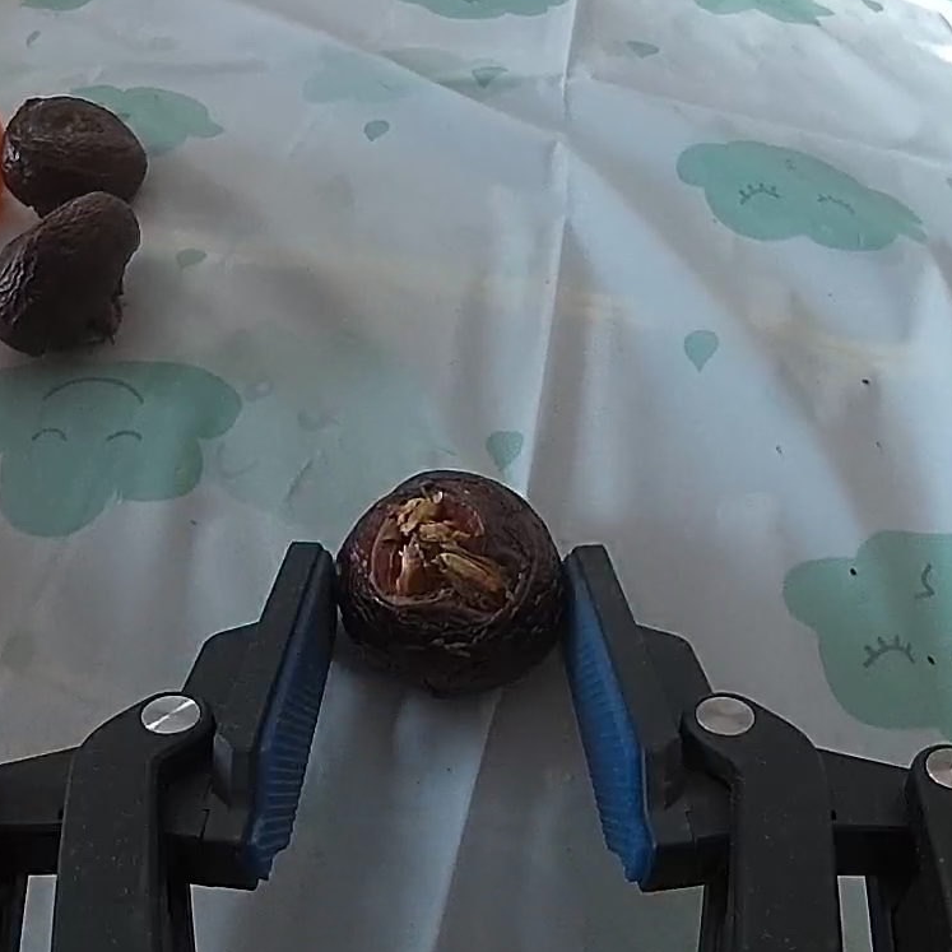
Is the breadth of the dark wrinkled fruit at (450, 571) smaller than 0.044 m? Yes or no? Yes.
